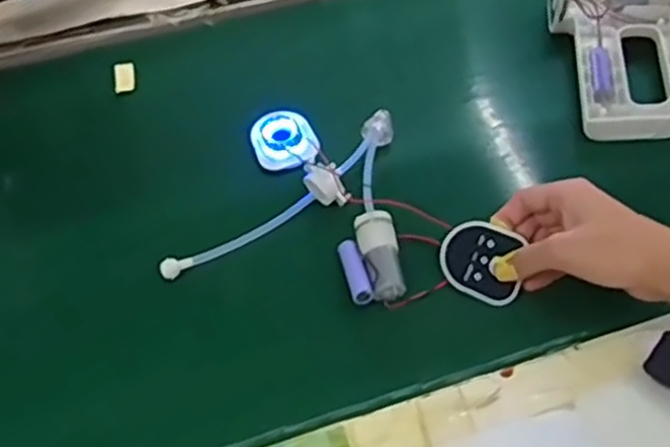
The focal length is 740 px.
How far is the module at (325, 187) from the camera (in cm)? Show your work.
Endpoints: (166, 258), (509, 304)
True span ≈ 25.3 cm
Span in the image = √((509 − 166)² + (304 − 258)²) = 346 px
Distance from the camera = focal length × true span ÷ span in the image = 740 × 25.3 ÷ 346 = 54.1 cm
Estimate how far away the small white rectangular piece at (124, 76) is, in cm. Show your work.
Endpoints: (124, 62), (124, 93)
True span ≈ 2.7 cm
Span in the image = 93 − 62 = 31 px
Distance from the camera = focal length × true span ÷ span in the image = 740 × 2.7 ÷ 31 = 64.5 cm
